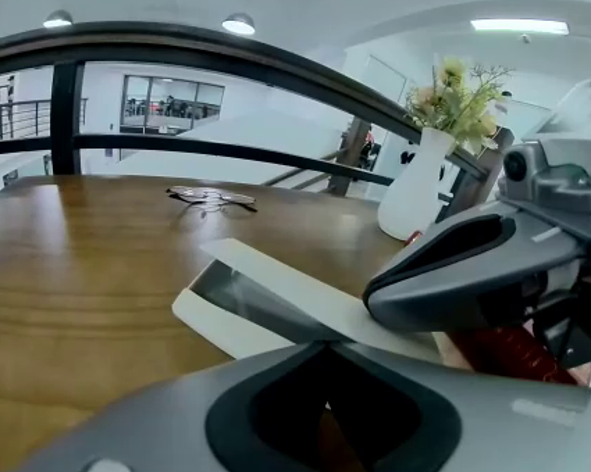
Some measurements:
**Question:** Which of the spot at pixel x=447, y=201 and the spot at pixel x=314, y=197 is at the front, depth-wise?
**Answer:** The spot at pixel x=314, y=197 is nearer the lens.

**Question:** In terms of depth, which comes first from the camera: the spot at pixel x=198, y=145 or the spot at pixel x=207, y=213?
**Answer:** The spot at pixel x=207, y=213 is closest.

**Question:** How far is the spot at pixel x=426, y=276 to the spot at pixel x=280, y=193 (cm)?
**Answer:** Looks like 35.4 centimetres.

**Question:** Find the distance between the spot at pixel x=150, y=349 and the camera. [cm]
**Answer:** The camera is 10.5 centimetres from the spot at pixel x=150, y=349.

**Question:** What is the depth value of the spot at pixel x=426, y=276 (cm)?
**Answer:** 8.5 centimetres.

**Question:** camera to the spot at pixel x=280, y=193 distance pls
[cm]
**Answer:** Close to 41.1 centimetres.

